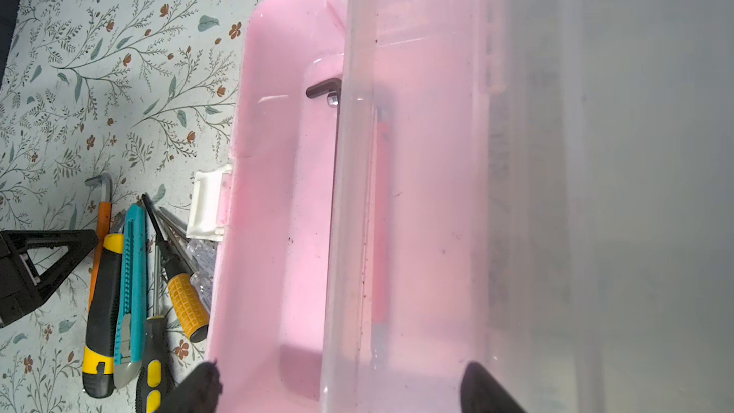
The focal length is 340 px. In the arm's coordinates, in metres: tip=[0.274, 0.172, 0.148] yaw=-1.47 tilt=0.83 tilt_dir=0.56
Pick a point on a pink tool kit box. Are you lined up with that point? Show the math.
Pink tool kit box: at (272, 208)
Spot straight below the gripper: (428, 328)
Offset right in the image ≈ -0.103 m
Offset up in the image ≈ 0.076 m
Image right, in the arm's axes = (cos(yaw), sin(yaw)) = (cos(-1.47), sin(-1.47)) = (0.101, -0.995)
Image up, in the arm's axes = (-sin(yaw), cos(yaw)) = (0.995, 0.101)
Move = offset right × image right + offset up × image up = -0.103 × (0.101, -0.995) + 0.076 × (0.995, 0.101) = (0.065, 0.110) m
Goal = tip + move = (0.274, 0.172) + (0.065, 0.110) = (0.339, 0.282) m
Length of the move = √(0.065² + 0.110²) = 0.128 m
Lined up (within 0.02 m)? 0.128 ≥ 0.02, so no
